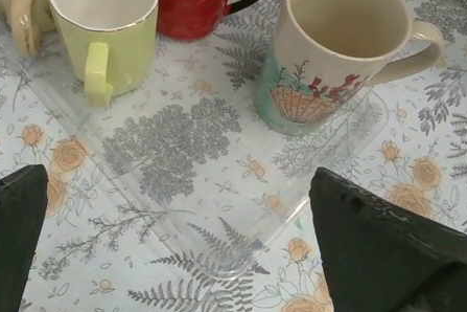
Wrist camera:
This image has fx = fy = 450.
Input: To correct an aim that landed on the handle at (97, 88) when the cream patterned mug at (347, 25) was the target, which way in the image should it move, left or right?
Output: Right
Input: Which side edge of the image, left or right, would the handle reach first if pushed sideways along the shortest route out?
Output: Left
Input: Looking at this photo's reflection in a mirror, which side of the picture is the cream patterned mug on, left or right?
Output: Left
